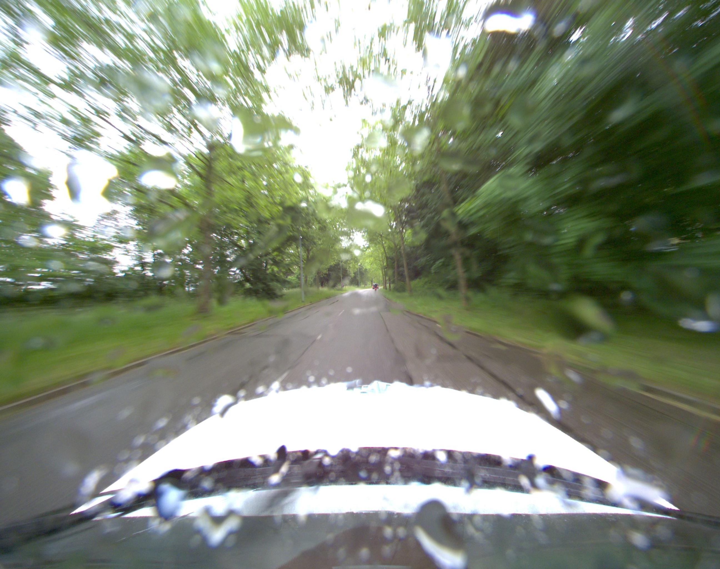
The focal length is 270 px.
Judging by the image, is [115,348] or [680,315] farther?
[115,348]

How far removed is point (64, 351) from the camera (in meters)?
6.27

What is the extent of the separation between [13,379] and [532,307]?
39.0 feet

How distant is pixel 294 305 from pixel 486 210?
16638mm

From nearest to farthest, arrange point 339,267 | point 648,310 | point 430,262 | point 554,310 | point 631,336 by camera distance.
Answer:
point 631,336 < point 648,310 < point 554,310 < point 430,262 < point 339,267

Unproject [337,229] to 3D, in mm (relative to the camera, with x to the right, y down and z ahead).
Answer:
(-3632, -6823, 34982)

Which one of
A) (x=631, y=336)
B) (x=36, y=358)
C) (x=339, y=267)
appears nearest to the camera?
(x=631, y=336)

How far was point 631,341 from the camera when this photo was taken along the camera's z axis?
4.92 m

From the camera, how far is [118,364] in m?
5.57

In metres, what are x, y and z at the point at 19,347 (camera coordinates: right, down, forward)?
(-8.19, 1.51, 6.38)

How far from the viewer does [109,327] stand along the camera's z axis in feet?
28.4

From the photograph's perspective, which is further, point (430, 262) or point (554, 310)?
point (430, 262)

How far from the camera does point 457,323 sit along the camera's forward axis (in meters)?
8.89

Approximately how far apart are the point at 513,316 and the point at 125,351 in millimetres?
10768

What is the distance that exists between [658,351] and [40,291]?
109 ft

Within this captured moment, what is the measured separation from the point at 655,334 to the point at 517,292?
24.5 feet

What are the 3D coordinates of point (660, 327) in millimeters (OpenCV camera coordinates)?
(5869, 867, 5343)

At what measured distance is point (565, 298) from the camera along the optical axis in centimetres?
956

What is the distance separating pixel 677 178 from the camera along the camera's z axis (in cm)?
456

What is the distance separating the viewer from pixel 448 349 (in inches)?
251

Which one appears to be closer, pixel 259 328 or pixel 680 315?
pixel 680 315

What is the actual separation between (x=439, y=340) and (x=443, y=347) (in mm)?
665

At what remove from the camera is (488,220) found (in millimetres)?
5955
